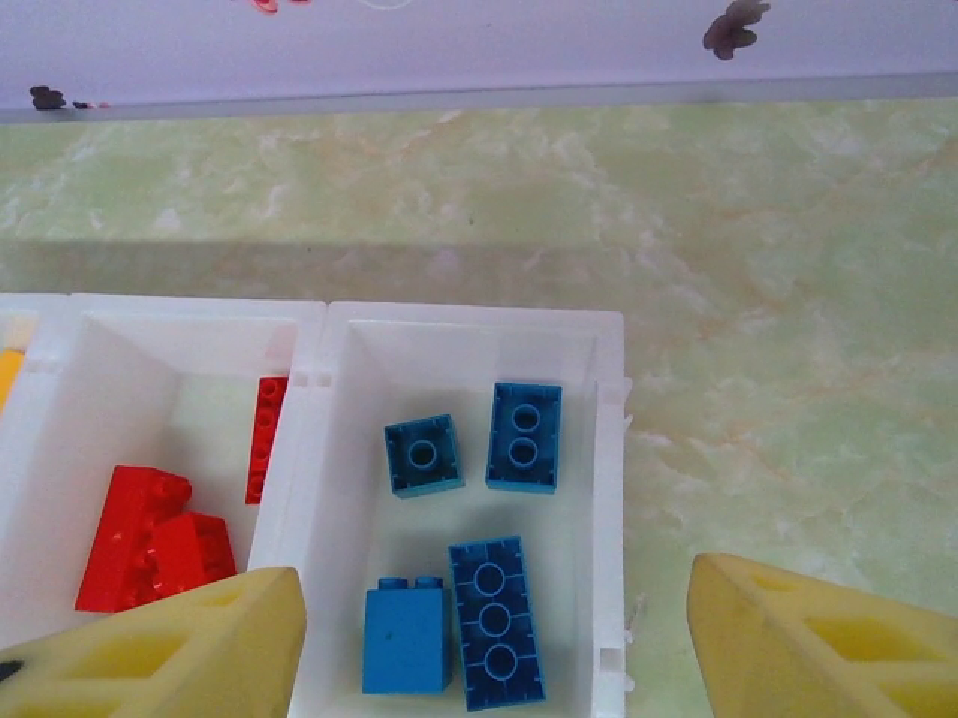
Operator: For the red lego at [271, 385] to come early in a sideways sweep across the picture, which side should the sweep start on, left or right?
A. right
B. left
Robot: B
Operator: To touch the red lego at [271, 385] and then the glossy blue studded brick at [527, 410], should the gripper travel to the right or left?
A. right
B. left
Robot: A
